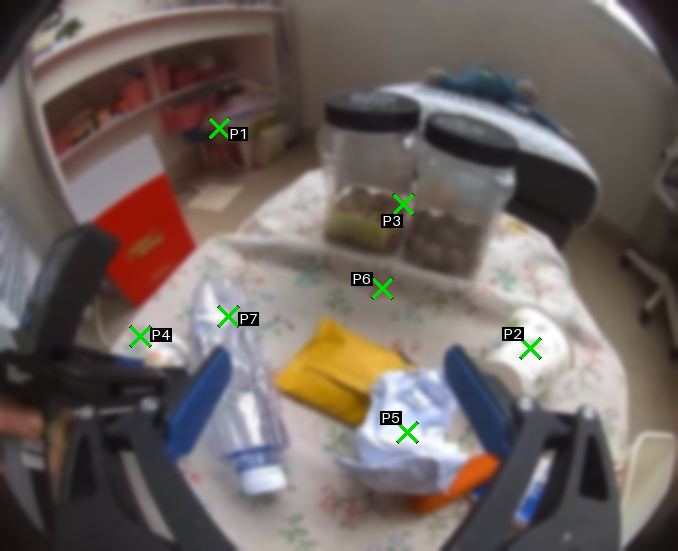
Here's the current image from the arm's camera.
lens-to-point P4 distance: 223 mm
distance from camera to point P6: 262 mm
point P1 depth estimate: 846 mm
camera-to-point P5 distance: 142 mm
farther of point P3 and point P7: point P3
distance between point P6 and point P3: 90 mm
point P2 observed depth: 160 mm
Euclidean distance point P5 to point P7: 157 mm
